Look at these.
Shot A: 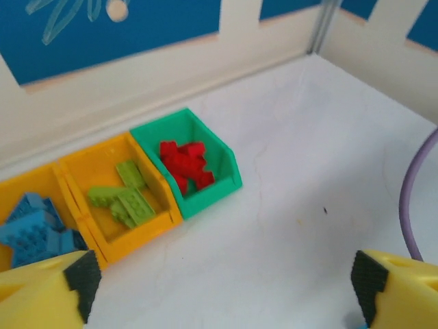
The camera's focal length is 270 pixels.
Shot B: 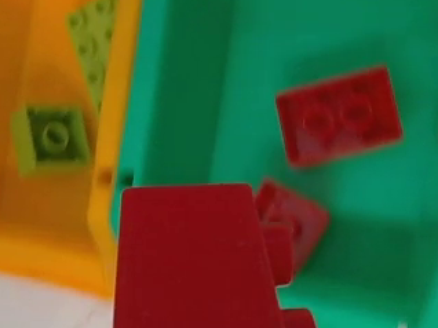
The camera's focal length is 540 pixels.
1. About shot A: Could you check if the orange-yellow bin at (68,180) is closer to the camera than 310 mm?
No
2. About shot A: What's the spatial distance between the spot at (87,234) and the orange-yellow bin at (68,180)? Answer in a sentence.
The segment joining the spot at (87,234) and the orange-yellow bin at (68,180) has a length of 95 mm.
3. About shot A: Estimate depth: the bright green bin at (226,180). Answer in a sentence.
Relative to the camera, the bright green bin at (226,180) sits at a depth of 455 mm.
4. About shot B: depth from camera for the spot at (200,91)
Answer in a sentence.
The spot at (200,91) appears at a camera distance of 239 mm.
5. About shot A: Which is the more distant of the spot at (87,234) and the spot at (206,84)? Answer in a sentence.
Of the spot at (87,234) and the spot at (206,84), the one sitting further away is the spot at (206,84).
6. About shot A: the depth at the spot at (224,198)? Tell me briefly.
The spot at (224,198) sits 483 mm from the camera.
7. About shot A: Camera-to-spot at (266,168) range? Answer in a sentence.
Looking through the camera, the spot at (266,168) is about 535 mm away.
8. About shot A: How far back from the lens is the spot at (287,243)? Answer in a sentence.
The spot at (287,243) lies at roughly 437 mm from the camera.
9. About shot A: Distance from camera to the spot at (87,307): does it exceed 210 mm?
No
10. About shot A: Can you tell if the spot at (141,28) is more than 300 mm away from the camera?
Yes
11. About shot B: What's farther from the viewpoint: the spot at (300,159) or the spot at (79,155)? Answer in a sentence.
Depth comparison of the spot at (300,159) and the spot at (79,155): the farther is the spot at (79,155).
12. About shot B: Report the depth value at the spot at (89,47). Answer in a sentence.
The range from the camera to the spot at (89,47) is 270 mm.
